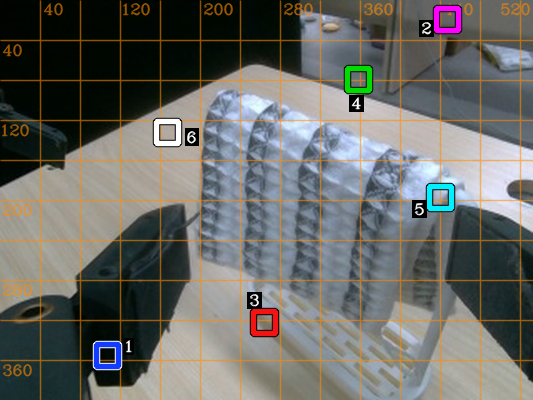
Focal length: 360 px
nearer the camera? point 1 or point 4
point 1
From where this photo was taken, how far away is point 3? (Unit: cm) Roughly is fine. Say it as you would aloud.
thirty-two centimetres
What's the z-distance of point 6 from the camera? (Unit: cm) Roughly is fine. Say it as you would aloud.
fifty-eight centimetres
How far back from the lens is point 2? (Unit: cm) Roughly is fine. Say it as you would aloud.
one hundred forty-five centimetres
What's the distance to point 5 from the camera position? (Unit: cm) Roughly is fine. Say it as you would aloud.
fourteen centimetres
